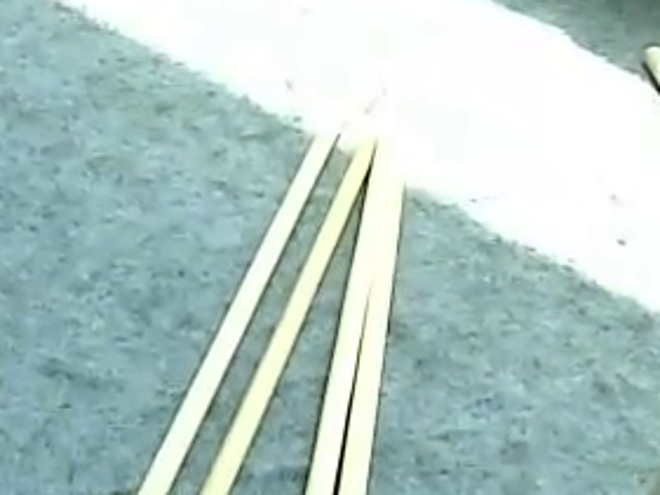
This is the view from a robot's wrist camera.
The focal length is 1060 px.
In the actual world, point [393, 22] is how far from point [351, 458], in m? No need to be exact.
They're about 0.18 m apart.
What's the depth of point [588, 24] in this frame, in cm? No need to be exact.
Its depth is about 37 cm.
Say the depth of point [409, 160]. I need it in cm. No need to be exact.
About 31 cm.
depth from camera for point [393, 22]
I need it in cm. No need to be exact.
36 cm or so.
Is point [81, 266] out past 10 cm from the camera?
Yes
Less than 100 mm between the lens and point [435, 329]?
No
